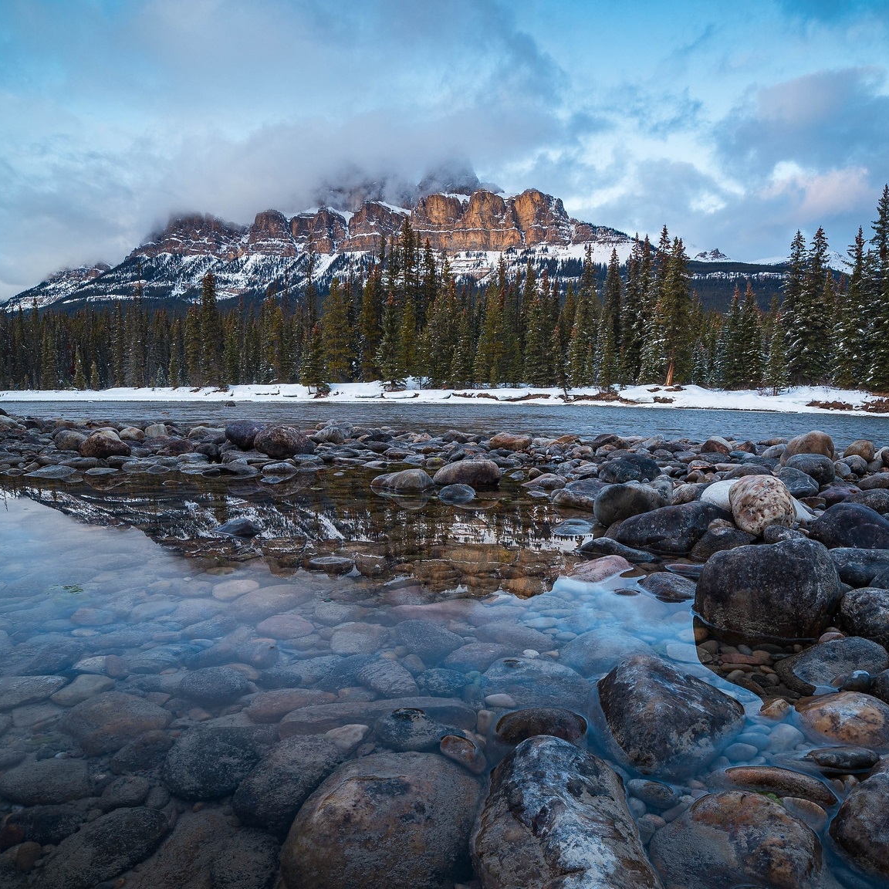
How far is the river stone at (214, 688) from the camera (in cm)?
303.3
